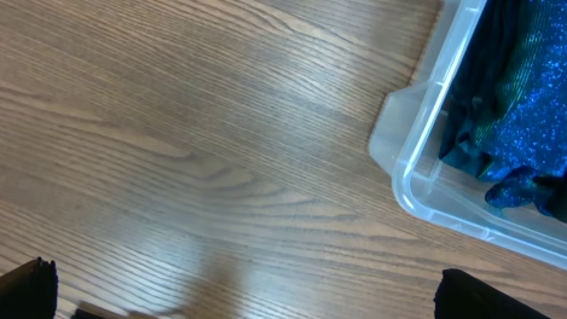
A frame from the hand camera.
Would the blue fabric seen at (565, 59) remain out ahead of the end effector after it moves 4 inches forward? yep
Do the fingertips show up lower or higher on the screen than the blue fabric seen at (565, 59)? lower
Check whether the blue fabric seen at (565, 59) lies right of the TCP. yep
